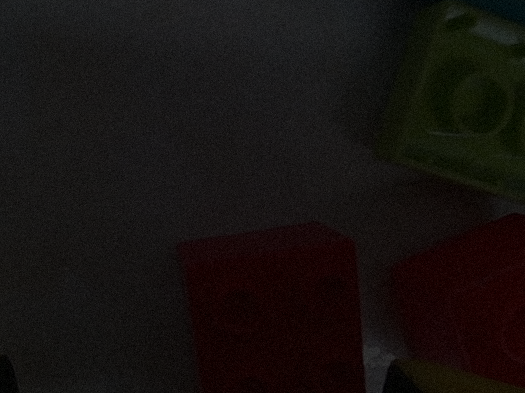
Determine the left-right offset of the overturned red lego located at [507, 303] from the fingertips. Right: 0.058 m
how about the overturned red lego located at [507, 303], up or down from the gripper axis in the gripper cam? Up
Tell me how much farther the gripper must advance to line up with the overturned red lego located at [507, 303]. Approximately 0.007 m
